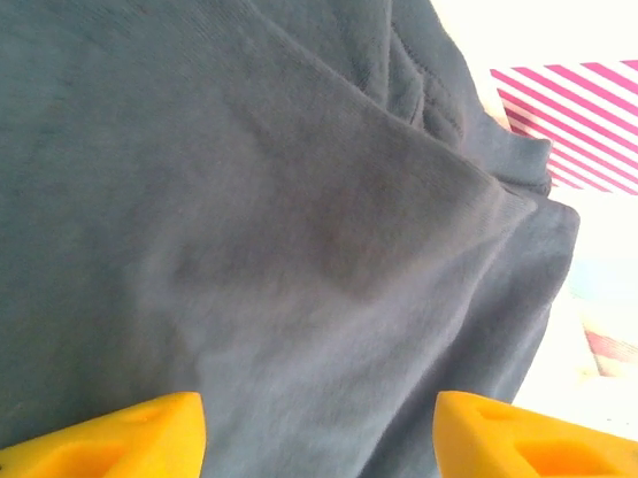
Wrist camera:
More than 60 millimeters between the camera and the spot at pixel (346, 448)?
yes

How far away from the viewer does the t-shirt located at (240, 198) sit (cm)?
Around 10 centimeters.

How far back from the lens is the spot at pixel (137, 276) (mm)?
Depth: 85 millimeters.

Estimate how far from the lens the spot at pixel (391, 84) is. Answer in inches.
Looks like 4 inches.

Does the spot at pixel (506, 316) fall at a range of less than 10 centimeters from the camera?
no

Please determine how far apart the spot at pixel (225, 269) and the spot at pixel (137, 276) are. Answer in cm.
Roughly 2 centimeters.

